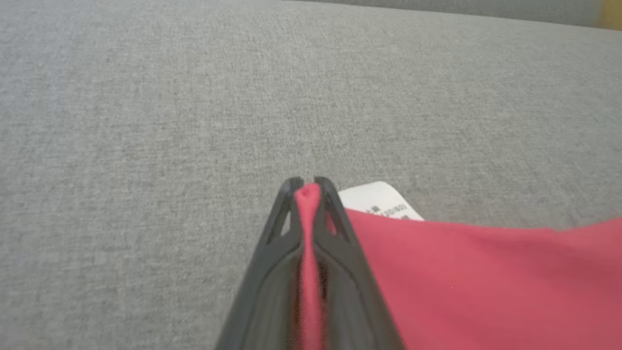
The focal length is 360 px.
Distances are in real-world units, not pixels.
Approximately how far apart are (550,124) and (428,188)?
91mm

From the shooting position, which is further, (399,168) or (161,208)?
(399,168)

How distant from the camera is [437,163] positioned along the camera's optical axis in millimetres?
157

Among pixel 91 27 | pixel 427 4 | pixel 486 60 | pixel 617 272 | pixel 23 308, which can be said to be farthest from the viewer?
pixel 427 4

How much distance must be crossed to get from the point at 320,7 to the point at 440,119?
11.3cm

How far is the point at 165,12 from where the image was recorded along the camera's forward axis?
19.6cm

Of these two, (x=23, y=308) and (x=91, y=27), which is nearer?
(x=23, y=308)

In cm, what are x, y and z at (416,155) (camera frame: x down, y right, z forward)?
(-0.8, 4.6, 15.8)

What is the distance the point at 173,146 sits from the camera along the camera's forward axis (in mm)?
141

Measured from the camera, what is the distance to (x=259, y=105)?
6.38 inches

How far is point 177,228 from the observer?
0.402 feet

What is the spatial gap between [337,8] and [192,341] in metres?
0.208

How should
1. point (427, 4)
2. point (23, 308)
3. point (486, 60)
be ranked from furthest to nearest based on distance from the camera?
point (427, 4)
point (486, 60)
point (23, 308)

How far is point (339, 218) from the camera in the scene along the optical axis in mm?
88

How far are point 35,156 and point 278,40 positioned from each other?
126 millimetres

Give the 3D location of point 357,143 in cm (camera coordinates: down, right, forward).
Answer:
(-1.4, 2.0, 15.7)

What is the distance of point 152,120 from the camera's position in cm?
14.7

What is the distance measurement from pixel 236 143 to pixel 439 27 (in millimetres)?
170

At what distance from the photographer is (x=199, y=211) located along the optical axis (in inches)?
5.00

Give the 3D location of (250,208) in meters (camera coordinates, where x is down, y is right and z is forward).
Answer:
(0.012, -0.022, 0.131)

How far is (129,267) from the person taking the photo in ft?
0.369

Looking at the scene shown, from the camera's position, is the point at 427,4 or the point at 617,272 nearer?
the point at 617,272

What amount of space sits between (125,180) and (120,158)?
0.036 feet
